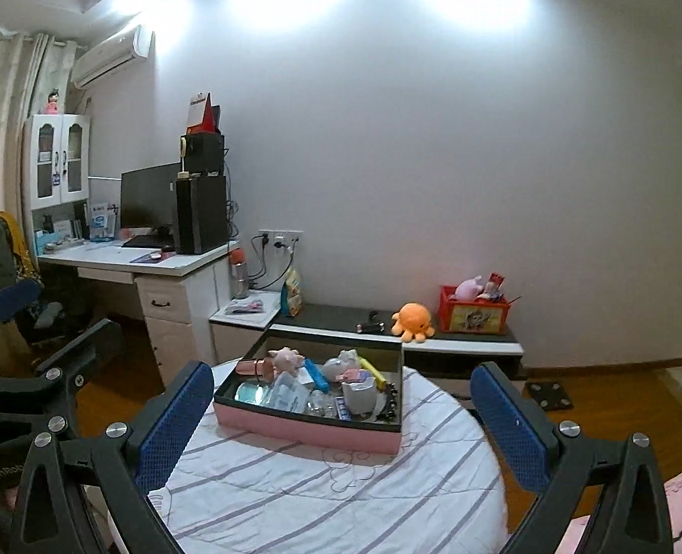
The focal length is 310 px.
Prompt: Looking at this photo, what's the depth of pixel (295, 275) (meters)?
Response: 1.56

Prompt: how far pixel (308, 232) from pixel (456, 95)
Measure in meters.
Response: 1.04

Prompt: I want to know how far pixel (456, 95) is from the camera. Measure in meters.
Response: 1.25

